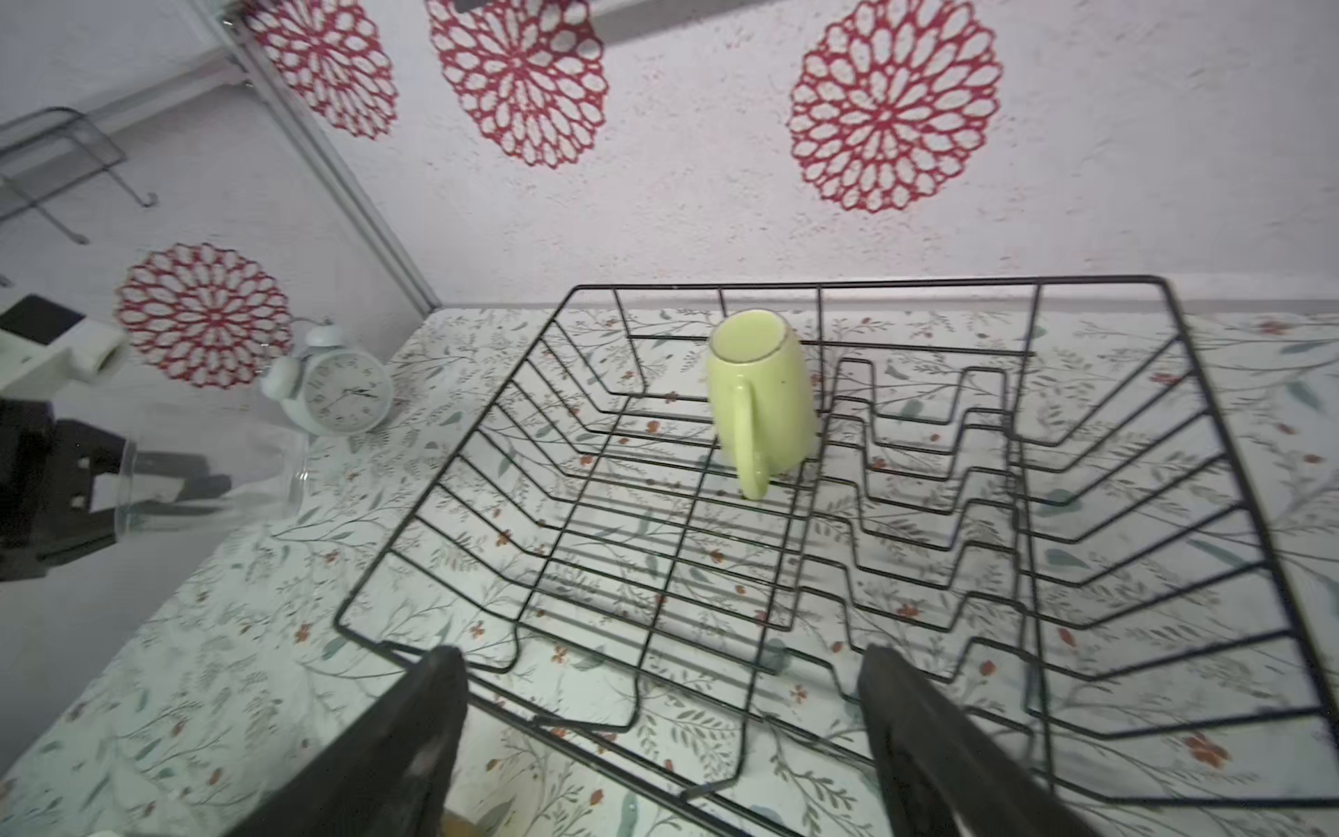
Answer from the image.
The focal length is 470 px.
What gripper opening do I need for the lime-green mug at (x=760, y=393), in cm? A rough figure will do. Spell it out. eight centimetres
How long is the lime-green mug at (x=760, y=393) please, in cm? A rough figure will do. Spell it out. twelve centimetres
